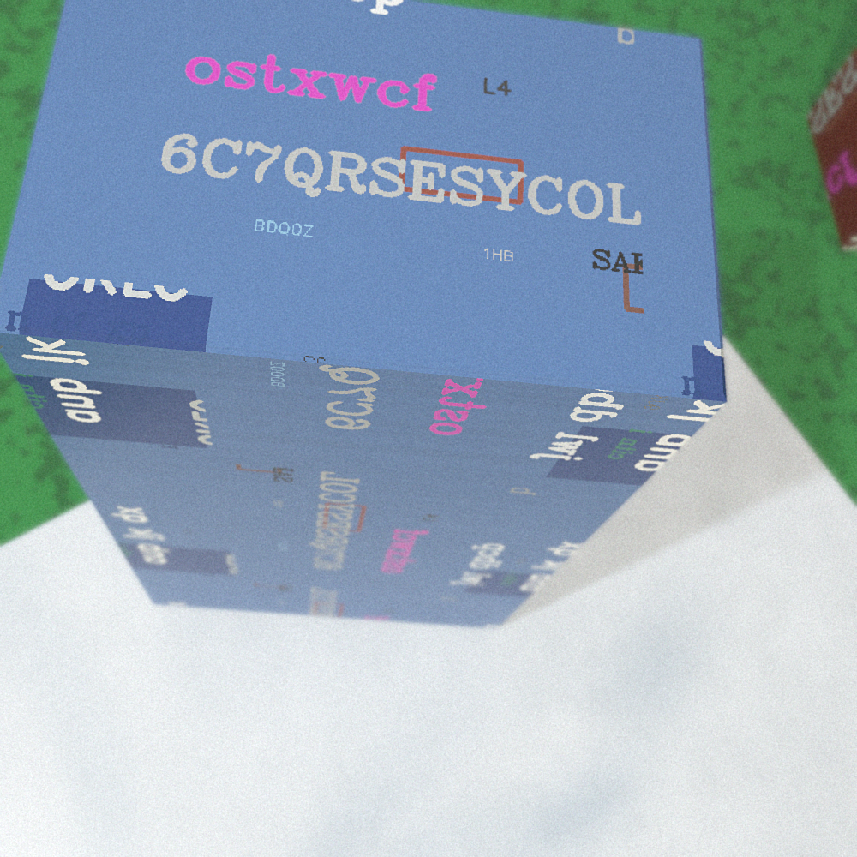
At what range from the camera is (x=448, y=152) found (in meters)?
0.141

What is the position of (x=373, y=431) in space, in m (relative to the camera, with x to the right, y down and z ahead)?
(-0.008, 0.000, 0.148)

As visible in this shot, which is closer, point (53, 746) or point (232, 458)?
point (232, 458)

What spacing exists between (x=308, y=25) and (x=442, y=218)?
3.7 centimetres

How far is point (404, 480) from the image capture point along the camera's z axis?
16.8 centimetres

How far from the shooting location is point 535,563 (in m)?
0.214

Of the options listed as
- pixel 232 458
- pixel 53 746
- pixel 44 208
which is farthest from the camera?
pixel 53 746

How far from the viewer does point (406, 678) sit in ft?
0.900

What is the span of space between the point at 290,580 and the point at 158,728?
0.060 m

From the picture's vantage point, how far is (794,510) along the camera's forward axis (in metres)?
0.307

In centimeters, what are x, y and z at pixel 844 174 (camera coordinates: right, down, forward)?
(14.0, -8.5, 34.2)

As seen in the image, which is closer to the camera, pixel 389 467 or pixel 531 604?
pixel 389 467

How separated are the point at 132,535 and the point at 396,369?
101mm

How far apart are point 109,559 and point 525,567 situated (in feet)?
0.402

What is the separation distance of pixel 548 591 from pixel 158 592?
107mm

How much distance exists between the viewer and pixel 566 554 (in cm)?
20.6

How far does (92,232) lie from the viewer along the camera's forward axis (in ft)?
0.425

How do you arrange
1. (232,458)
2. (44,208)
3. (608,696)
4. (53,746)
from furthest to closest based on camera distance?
1. (608,696)
2. (53,746)
3. (232,458)
4. (44,208)

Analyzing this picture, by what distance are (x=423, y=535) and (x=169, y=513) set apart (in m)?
0.049

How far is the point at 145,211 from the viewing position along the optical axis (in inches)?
5.18

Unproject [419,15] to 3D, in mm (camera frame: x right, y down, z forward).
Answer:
(-1, -61, 149)

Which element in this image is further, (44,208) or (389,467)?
(389,467)

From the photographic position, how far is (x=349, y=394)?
5.37 inches
